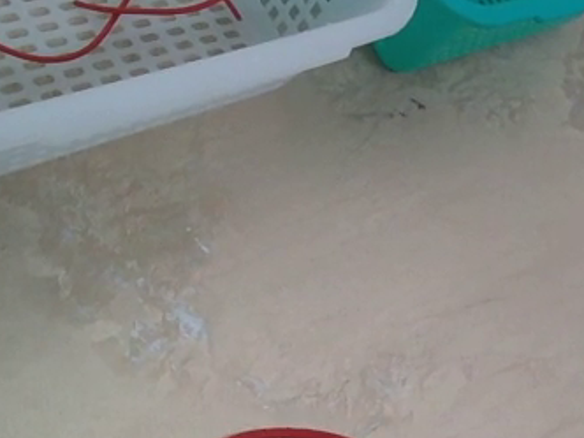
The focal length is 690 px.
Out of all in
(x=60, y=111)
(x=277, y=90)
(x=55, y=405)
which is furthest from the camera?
(x=277, y=90)

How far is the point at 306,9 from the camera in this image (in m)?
0.41

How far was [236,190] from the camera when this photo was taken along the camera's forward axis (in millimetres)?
394

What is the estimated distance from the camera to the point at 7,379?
0.32 m

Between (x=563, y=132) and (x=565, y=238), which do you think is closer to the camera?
(x=565, y=238)

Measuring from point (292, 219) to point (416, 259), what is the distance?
79 millimetres

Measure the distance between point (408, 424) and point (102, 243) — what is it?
0.19 meters

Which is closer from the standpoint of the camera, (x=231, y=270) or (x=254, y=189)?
(x=231, y=270)

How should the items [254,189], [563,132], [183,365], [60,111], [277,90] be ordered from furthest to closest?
[563,132]
[277,90]
[254,189]
[183,365]
[60,111]

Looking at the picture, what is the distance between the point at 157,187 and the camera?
1.248 ft

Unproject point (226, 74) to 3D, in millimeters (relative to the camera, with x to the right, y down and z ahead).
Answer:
(-26, -58, 294)

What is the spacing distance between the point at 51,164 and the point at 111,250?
0.05 meters

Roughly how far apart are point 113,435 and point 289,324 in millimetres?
104

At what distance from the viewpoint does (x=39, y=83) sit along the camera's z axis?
378 mm

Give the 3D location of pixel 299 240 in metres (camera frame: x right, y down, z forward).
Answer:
(0.005, 0.013, 0.394)

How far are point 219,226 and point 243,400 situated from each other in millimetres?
95

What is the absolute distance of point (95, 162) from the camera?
0.38 metres

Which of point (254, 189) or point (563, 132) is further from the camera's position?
point (563, 132)

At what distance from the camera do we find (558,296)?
435 mm

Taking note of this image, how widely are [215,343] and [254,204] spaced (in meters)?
0.08

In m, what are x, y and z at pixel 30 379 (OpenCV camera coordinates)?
(-0.117, 0.073, 0.322)

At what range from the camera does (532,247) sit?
44.5cm

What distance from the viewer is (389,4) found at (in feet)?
1.12
